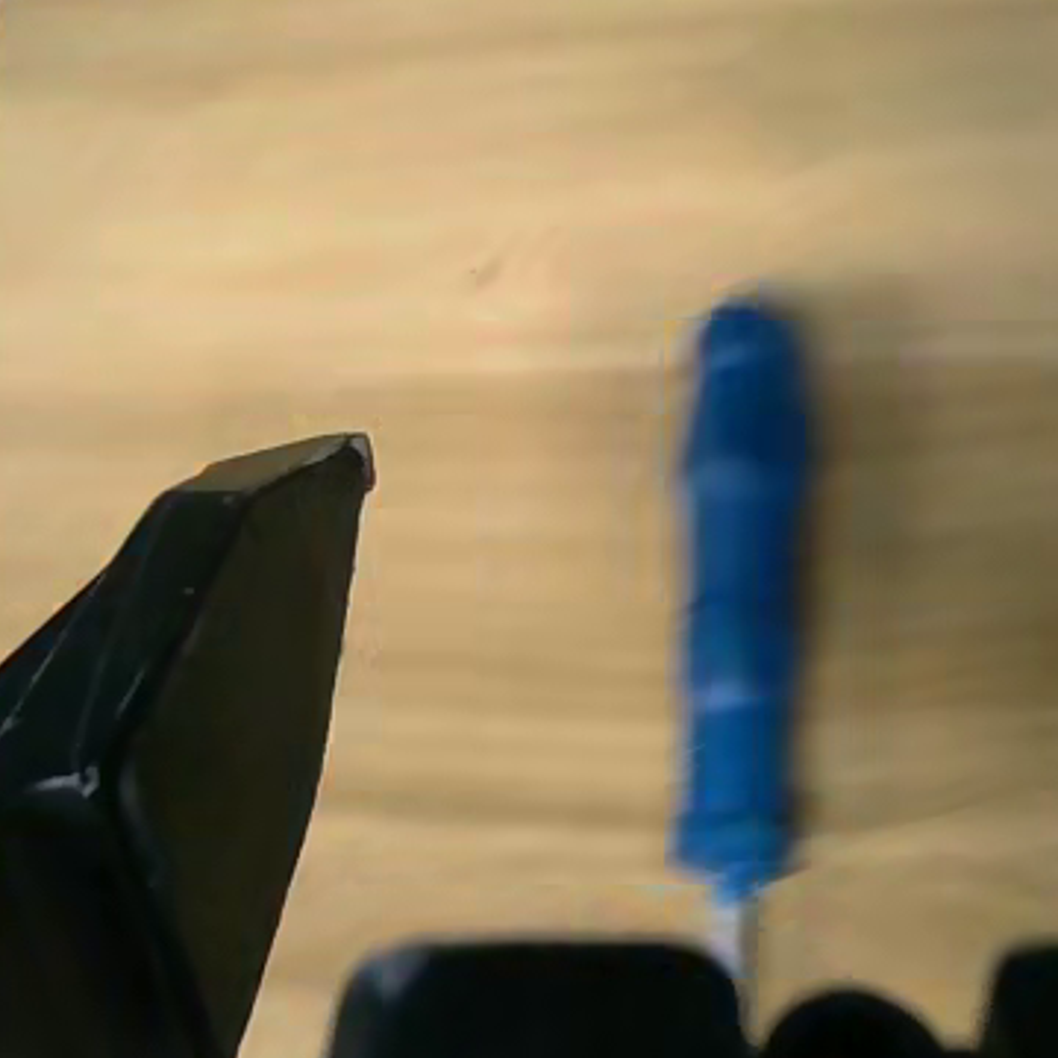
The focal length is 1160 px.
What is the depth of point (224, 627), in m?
0.071
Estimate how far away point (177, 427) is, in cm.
22.0
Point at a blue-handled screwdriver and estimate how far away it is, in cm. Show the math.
Position in the image: (745, 603)
Endpoints: (681, 656), (802, 659)
Span in pixels = √((802 − 681)² + (659 − 656)²) = 121 px
True span ≈ 1.9 cm
Depth = focal length × true span / span in pixels = 1160 × 1.9 / 121 = 18.2 cm
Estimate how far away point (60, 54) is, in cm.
26.3
